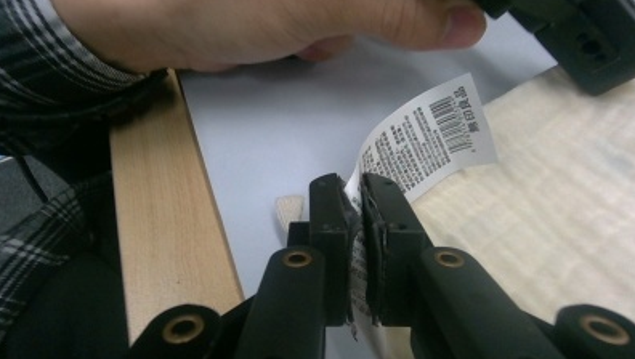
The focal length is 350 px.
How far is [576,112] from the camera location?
0.141 metres

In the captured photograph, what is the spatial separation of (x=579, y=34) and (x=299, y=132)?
4.48 inches

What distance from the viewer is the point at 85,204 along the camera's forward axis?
0.250 m

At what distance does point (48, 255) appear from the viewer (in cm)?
20.8

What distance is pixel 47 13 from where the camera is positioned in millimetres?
134

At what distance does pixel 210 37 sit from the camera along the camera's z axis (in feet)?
0.433

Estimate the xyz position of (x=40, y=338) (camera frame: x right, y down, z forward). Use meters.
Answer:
(-0.142, 0.082, 0.179)

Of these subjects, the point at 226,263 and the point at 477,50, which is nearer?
the point at 226,263

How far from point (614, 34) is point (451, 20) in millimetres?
63

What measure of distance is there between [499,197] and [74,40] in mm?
173

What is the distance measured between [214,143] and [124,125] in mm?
64

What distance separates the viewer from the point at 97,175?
0.906 ft

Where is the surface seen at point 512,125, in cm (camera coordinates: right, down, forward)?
(7.6, -2.1, 13.4)

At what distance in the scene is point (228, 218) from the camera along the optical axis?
14.1cm

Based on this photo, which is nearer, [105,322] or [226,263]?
[226,263]

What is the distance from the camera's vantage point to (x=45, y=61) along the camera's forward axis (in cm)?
14.3

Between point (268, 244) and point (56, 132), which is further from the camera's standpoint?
point (56, 132)

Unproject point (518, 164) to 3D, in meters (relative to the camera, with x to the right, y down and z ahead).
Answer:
(0.072, -0.005, 0.123)

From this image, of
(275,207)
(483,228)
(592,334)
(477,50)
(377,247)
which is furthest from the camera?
(477,50)

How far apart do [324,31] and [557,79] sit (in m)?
0.106

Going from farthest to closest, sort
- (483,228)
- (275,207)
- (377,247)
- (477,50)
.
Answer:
(477,50)
(275,207)
(483,228)
(377,247)

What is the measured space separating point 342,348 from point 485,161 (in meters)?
0.085

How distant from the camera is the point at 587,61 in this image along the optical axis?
13.0 cm
